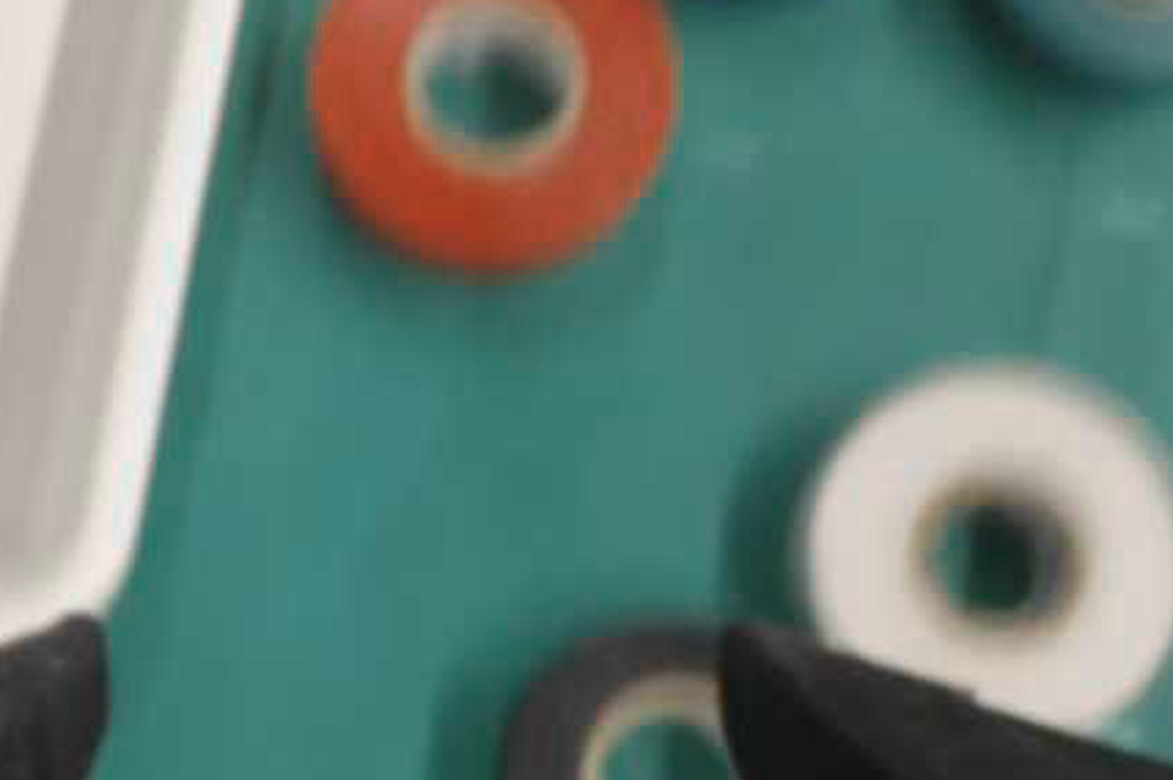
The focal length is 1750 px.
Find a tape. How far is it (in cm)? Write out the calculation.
Location: (559, 9)
Edge pixels: (311, 104), (677, 104)
Size in the image = 677 − 311 = 366 px
Physical size ≈ 7.3 cm
Distance from the camera = focal length × physical size ÷ size in the image = 1750 × 7.3 ÷ 366 = 34.9 cm
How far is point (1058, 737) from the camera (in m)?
0.126
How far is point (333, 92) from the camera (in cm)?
34.6
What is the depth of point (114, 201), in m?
0.354
